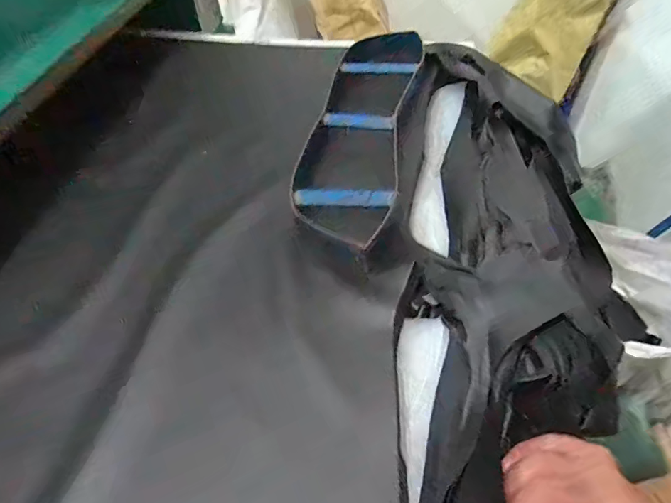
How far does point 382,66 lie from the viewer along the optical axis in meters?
0.56

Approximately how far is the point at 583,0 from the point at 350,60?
118.2 cm

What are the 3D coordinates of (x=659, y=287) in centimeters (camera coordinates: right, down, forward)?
(75.2, 8.3, 103.8)

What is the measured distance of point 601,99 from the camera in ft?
5.79

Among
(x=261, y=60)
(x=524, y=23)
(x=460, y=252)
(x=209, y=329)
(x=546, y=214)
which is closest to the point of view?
(x=209, y=329)

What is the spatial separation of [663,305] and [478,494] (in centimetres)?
102.9

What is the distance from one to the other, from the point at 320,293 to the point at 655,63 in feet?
5.40

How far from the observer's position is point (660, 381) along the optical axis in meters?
1.26

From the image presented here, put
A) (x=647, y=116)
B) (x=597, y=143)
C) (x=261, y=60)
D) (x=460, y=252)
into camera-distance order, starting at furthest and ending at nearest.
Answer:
(x=597, y=143), (x=647, y=116), (x=261, y=60), (x=460, y=252)

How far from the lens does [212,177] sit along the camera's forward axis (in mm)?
602

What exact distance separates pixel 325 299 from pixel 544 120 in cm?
38.7

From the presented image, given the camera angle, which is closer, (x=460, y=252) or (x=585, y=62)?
(x=460, y=252)

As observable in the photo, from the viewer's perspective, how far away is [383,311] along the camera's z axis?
36.8 centimetres

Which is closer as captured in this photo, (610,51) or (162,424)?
(162,424)

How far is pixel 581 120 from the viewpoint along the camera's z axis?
6.243 ft

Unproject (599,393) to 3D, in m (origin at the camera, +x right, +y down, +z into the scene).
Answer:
(0.187, 0.101, 0.317)

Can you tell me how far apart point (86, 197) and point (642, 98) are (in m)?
1.80

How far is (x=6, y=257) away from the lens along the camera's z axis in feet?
1.46

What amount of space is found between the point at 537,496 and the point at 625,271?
1.00 meters

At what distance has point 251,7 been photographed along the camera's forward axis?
1.50 meters

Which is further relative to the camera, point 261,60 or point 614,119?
point 614,119

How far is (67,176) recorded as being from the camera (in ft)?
1.60

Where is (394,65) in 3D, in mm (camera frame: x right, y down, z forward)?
(73, -231, 553)
